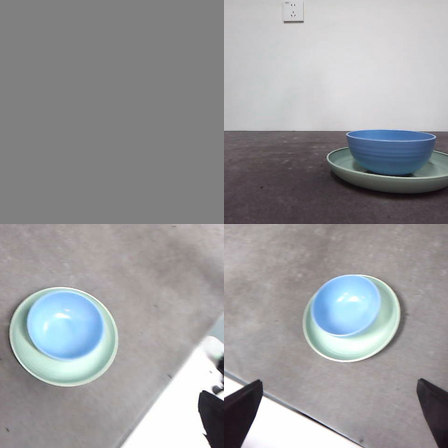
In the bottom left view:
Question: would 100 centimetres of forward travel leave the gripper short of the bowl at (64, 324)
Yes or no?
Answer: no

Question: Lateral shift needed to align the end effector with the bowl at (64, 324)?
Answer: 6.2 centimetres to the left

